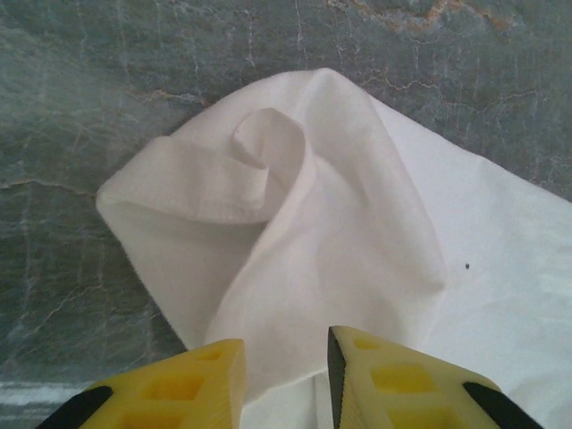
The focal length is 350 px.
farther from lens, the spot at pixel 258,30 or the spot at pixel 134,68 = The spot at pixel 258,30.
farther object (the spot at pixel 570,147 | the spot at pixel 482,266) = The spot at pixel 570,147.
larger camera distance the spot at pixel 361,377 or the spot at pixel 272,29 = The spot at pixel 272,29.
